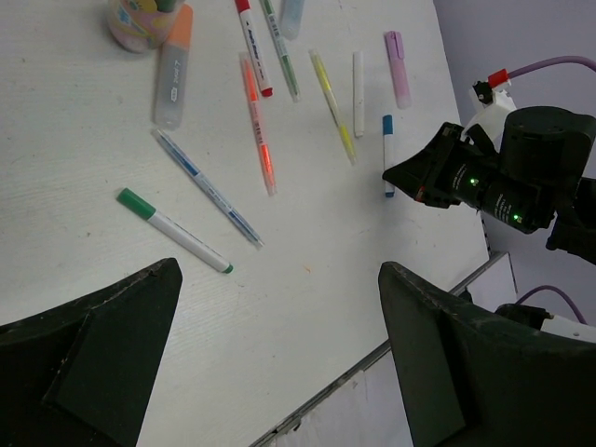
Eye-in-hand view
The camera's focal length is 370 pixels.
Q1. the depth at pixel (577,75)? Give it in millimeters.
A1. That's 594 mm.

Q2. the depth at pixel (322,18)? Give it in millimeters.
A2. That's 476 mm.

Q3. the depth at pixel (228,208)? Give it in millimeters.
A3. That's 361 mm.

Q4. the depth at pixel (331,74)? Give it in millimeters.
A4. That's 479 mm.

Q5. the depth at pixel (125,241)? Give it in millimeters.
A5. That's 307 mm.

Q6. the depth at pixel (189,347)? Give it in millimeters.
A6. That's 335 mm.

